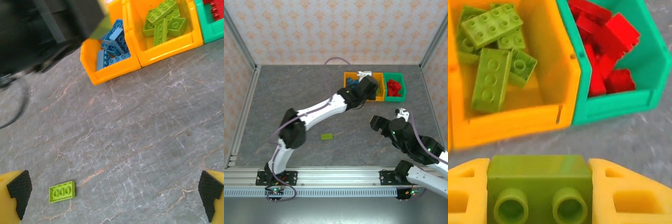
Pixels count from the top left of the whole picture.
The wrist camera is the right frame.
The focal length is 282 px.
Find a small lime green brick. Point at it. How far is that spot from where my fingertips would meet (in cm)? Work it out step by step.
Where the fingertips would meet: pixel (539, 175), depth ≈ 9.4 cm
Small lime green brick: pixel (539, 185), depth ≈ 7.4 cm
Forward = object depth - fingertip depth = 7.4 - 9.4 = -2.0 cm
Right of the fingertips ≈ 0.0 cm
Down from the fingertips ≈ -0.5 cm
Straight-line distance = √(forward² + right² + down²) = √((-2.0)² + 0.0² + (-0.5)²) = 2.1 cm
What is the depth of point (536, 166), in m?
0.08
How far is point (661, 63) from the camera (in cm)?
31.9
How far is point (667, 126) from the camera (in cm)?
37.4
